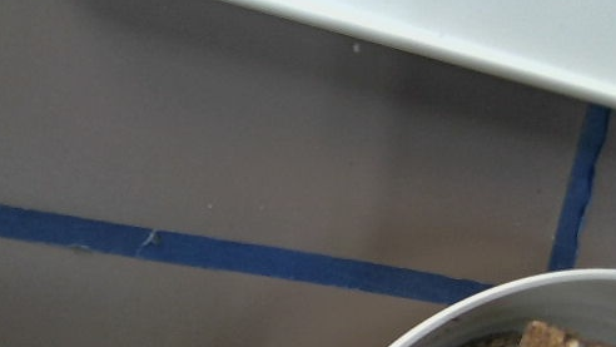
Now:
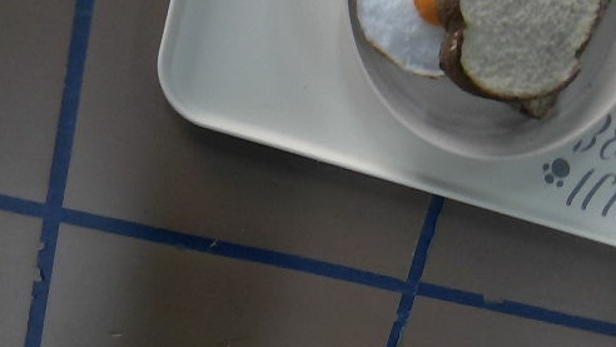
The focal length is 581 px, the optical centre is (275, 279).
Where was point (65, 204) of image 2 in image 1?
out of view
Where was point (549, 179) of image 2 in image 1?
out of view
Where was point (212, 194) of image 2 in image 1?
[136, 134]
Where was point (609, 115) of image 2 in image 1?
out of view
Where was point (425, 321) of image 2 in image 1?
out of view
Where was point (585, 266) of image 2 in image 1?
out of view
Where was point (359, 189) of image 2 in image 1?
[443, 111]
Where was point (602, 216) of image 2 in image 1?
out of view
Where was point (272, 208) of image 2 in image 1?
[265, 158]
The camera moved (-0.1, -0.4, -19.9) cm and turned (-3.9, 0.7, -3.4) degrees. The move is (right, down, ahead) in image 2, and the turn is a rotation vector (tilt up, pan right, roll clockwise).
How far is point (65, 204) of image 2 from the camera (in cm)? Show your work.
Match in image 1: out of view, so can't triangulate
Depth by eye ≈ 36.1 cm
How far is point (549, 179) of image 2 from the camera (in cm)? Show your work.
Match in image 1: out of view, so can't triangulate
Depth by eye ≈ 39.5 cm
